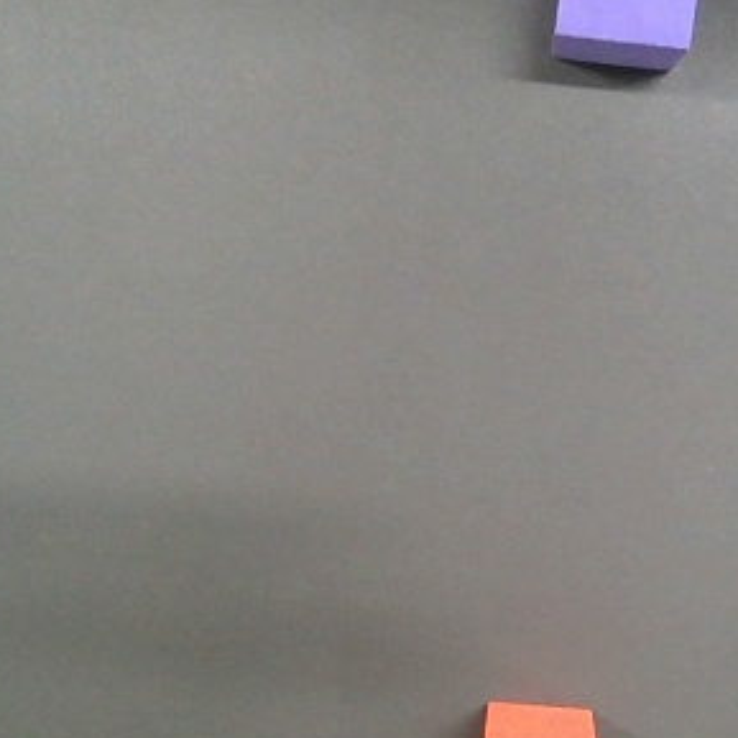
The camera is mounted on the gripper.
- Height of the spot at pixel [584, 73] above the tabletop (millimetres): 0
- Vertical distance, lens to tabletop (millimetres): 530
